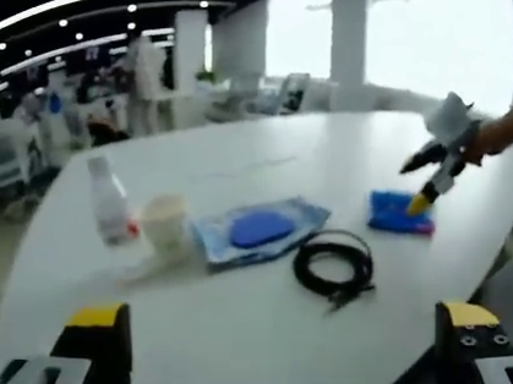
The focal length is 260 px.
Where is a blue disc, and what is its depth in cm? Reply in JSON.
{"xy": [257, 228], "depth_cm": 41.5}
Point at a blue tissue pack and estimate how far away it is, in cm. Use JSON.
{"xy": [387, 203], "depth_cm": 44.9}
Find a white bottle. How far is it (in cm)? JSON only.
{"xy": [115, 221], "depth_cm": 26.8}
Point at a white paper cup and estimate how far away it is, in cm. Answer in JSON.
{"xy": [162, 221], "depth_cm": 30.5}
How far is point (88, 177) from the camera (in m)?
0.630
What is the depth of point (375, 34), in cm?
237.4
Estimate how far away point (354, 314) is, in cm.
27.6
